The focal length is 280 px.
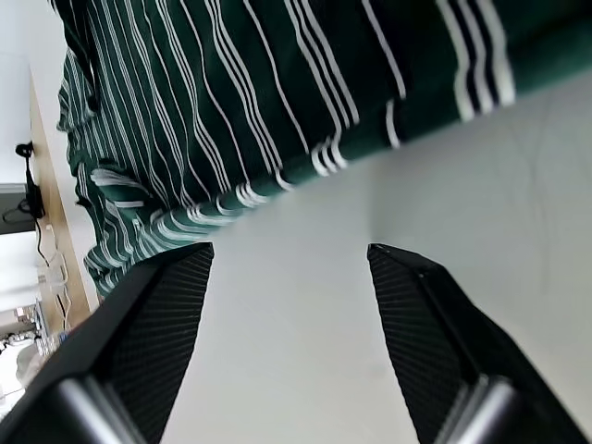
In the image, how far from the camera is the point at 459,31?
0.077 meters

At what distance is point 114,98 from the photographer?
0.263 metres

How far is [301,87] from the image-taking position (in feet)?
0.356

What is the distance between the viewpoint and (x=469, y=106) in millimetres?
78

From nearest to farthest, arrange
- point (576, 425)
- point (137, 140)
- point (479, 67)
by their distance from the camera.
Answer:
point (576, 425), point (479, 67), point (137, 140)

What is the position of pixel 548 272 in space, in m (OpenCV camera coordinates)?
(0.068, 0.010, 0.077)

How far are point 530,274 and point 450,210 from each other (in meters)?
0.027

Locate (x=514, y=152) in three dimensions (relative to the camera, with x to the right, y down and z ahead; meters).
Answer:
(0.059, -0.024, 0.077)

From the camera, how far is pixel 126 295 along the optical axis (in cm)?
6.1

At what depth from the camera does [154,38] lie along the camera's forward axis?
0.190 m

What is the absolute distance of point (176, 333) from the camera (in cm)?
7.2

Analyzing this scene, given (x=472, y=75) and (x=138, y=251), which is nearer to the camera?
(x=472, y=75)

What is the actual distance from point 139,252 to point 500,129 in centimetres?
26.1

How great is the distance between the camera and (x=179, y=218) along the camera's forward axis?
0.173m

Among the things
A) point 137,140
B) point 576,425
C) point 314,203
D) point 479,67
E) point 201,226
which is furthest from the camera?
point 137,140

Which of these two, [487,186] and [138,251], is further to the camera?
[138,251]

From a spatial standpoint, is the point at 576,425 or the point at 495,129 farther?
the point at 495,129

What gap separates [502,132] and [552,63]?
0.018 m

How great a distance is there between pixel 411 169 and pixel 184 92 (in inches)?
5.90

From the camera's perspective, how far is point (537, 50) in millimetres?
67

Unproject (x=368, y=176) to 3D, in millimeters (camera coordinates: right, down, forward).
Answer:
(25, -22, 102)

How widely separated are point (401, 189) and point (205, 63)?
12.6cm

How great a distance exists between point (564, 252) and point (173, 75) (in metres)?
0.213
